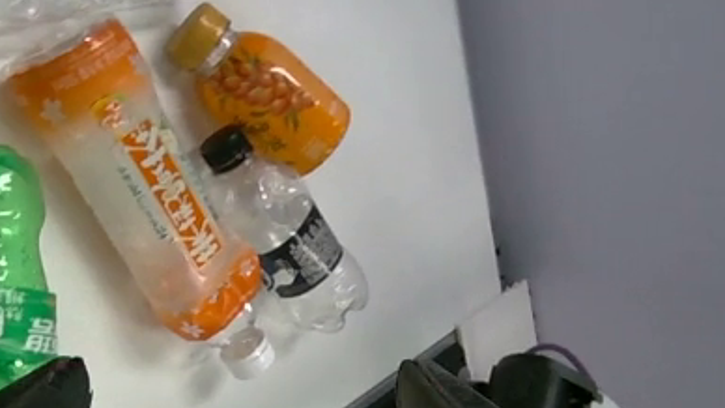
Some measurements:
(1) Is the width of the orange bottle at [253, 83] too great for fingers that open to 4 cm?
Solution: Yes.
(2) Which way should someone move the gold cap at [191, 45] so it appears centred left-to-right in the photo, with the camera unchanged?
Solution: Right.
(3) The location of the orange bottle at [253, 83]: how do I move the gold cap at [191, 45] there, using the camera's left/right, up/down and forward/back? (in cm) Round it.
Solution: Right 4 cm, then down 2 cm, then forward 1 cm.
